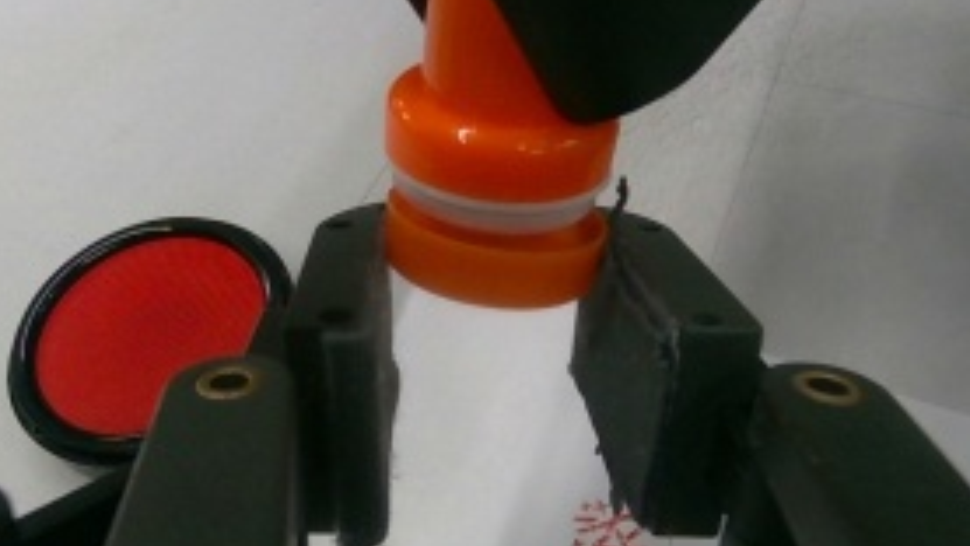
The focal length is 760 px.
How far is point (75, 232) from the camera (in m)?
0.21
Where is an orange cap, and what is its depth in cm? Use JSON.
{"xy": [499, 166], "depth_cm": 7.9}
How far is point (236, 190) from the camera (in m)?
0.22
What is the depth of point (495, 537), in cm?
15.4
